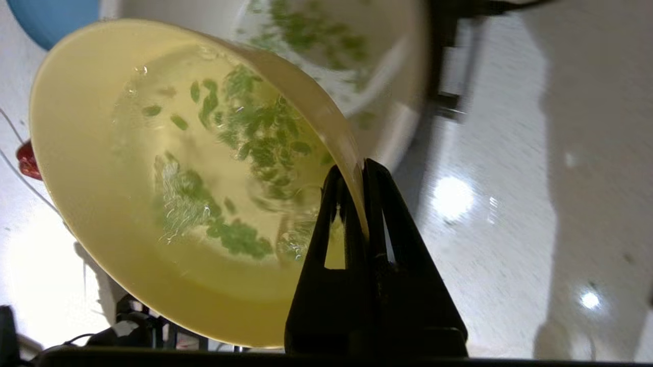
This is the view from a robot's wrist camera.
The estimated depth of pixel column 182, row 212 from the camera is 18.3 cm.
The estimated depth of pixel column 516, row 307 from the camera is 37.8 cm.
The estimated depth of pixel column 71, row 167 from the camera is 15.5 cm.
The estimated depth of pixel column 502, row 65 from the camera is 31.8 cm.
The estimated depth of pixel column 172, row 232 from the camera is 18.5 cm.
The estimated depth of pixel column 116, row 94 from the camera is 15.1 cm.
